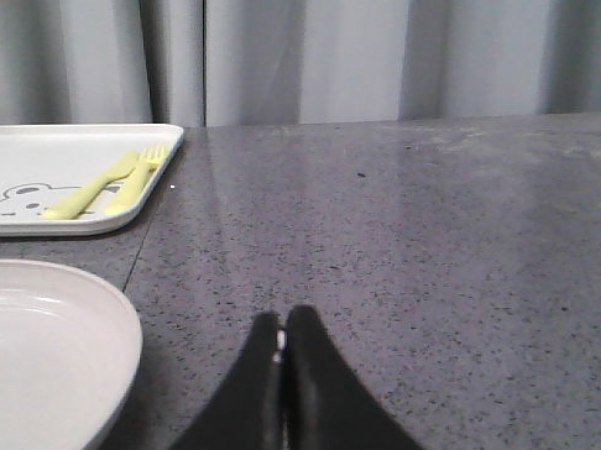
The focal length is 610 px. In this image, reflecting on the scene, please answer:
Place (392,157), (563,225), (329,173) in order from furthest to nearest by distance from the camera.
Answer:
(392,157)
(329,173)
(563,225)

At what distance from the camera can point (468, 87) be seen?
0.740 meters

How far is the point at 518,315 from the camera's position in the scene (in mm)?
332

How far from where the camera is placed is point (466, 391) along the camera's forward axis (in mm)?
276

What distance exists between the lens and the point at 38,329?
12.21 inches

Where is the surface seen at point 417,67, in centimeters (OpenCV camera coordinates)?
(13.9, -18.7, 71.9)

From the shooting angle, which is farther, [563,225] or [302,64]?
[302,64]

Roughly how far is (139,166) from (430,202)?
0.831ft

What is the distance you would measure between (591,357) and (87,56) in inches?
23.11

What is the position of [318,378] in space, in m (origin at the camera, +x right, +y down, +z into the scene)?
(0.002, 0.022, 0.088)

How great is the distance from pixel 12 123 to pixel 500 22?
577 mm

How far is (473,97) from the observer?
74.5 cm

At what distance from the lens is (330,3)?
0.676 metres

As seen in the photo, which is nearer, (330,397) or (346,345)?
(330,397)

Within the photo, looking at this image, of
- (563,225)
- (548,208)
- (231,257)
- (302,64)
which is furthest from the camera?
(302,64)

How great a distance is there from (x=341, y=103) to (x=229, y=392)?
665 mm

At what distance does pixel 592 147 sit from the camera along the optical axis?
0.618 metres

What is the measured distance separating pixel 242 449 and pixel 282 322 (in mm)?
225

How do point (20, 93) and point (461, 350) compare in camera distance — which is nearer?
point (461, 350)

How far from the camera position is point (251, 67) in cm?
70.0

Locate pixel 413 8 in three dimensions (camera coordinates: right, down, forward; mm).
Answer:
(127, -244, 679)

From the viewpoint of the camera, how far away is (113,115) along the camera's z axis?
27.51 inches

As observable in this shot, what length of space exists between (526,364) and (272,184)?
28.0cm
